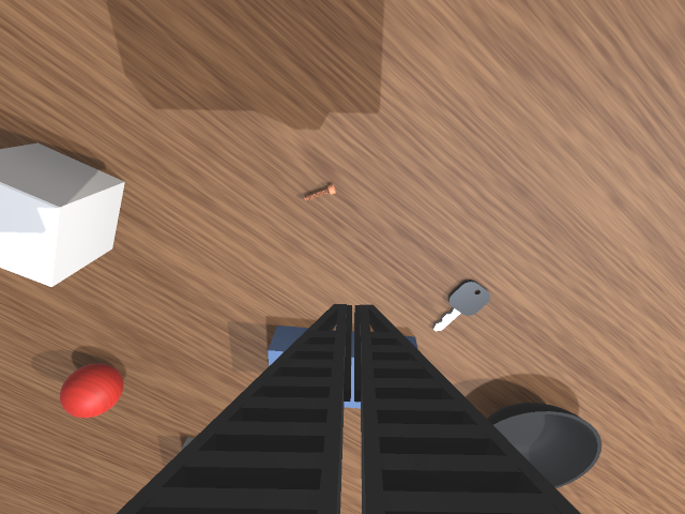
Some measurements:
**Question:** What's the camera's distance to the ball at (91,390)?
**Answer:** 25.6 cm

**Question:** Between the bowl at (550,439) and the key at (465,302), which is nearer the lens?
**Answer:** the key

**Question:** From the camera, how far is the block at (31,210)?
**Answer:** 17.0 cm

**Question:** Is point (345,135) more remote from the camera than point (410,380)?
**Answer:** yes

